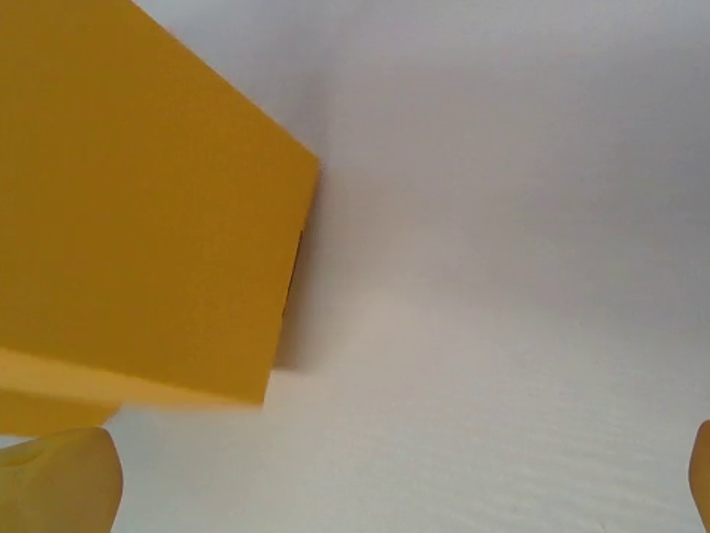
Operator: Find the difference in distance from the camera, pixel (349,387) versus pixel (608,267). No need to be exact.
Robot: About 2 inches.
Operator: does pixel (560,520) sit further than 5 inches away from the lens
Write 1 for yes and 0 for no.
Robot: 1
Operator: Could you estimate how far pixel (219,56) is from the camera? No need to be exact.
Robot: Roughly 12 inches from the viewpoint.
Operator: Camera distance of pixel (638,394)? No need to be exact.
Robot: Its depth is about 6 inches.
Operator: how far away is pixel (551,102) from the camera in this shot
No need to be exact.
Robot: The depth is 7 inches.
Operator: Compute the norm of the vector from pixel (638,394) to pixel (551,102). No need to be exact.
Robot: Looks like 4 inches.
Operator: Judging from the image, how far is pixel (349,387) from pixel (219,56)? No need to be exact.
Robot: Around 8 inches, point to point.
